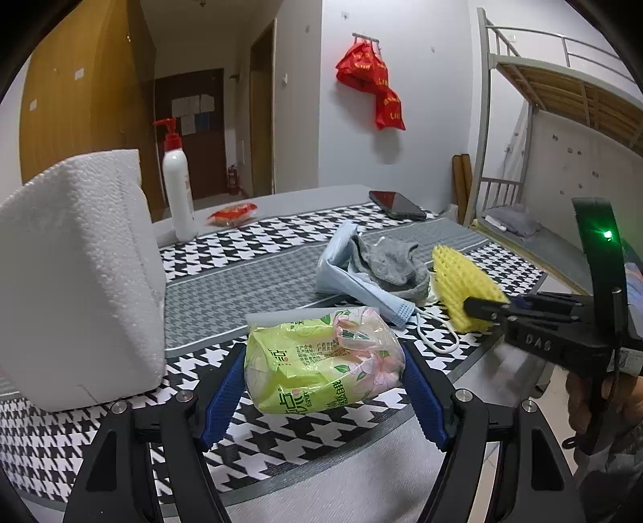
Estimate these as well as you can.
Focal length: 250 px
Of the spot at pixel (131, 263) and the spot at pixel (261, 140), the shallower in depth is the spot at pixel (131, 263).
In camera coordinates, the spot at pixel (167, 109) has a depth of 93 inches.
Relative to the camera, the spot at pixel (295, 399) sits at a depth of 3 inches.
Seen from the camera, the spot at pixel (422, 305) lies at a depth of 9 inches.
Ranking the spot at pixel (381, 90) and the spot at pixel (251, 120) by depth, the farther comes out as the spot at pixel (251, 120).
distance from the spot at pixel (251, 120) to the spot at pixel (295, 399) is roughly 115 inches
